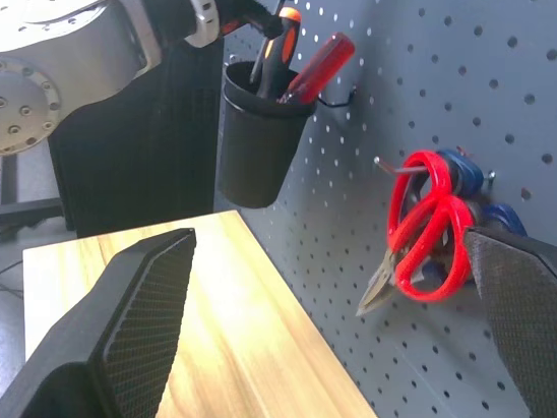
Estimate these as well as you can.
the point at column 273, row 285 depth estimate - 50.8 cm
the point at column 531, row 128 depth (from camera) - 20.7 cm
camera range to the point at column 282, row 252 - 51.2 cm
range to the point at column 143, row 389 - 7.1 cm
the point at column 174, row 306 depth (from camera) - 8.8 cm
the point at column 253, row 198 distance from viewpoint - 38.8 cm
